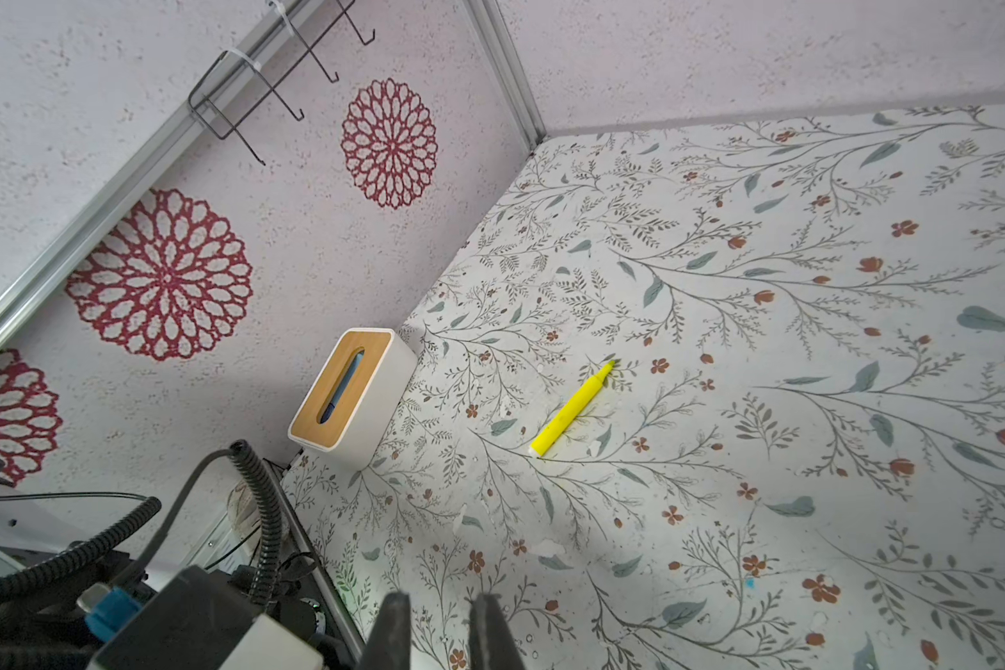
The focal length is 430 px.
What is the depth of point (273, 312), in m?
0.651
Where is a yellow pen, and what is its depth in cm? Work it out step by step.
Location: (570, 409)
Endpoints: (535, 451), (614, 361)
Apparent size = √((614 − 535)² + (451 − 361)²) = 120 px
Physical size ≈ 11.9 cm
Depth = focal length × physical size ÷ apparent size = 430 × 11.9 ÷ 120 = 42.6 cm
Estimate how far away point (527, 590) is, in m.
0.374
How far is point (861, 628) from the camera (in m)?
0.256
